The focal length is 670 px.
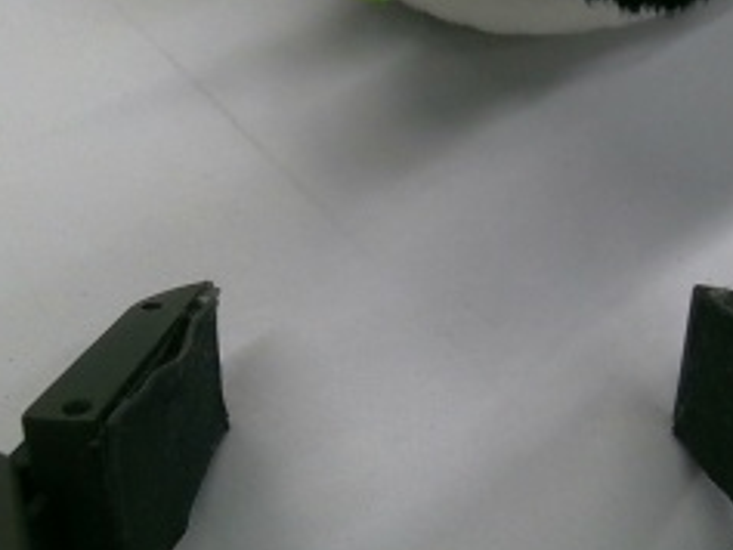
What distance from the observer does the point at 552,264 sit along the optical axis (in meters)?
0.128

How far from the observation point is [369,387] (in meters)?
0.115

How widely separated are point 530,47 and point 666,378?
0.269ft

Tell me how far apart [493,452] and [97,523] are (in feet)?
0.211

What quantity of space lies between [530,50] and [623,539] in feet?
0.351

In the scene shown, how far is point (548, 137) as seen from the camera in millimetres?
142

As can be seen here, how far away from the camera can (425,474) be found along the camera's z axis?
0.108 m

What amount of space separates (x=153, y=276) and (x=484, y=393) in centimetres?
6.4

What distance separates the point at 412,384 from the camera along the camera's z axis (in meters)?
0.115

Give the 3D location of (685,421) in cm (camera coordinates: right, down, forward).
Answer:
(5.0, 2.3, 10.2)

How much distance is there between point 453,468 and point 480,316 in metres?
0.029

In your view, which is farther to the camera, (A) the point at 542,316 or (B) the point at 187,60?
(B) the point at 187,60

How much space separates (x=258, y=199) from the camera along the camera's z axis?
0.134 m

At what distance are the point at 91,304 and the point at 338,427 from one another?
2.01 inches

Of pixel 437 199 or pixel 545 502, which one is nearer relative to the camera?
pixel 545 502

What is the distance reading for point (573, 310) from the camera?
0.403 feet

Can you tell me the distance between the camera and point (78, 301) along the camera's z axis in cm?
12.3

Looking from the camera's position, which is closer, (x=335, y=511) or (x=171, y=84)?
(x=335, y=511)

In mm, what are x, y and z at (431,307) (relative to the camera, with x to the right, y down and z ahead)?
(12, 6, 124)

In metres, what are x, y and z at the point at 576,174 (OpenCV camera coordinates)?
(0.044, -0.021, 0.138)

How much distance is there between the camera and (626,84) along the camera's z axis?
14.8cm
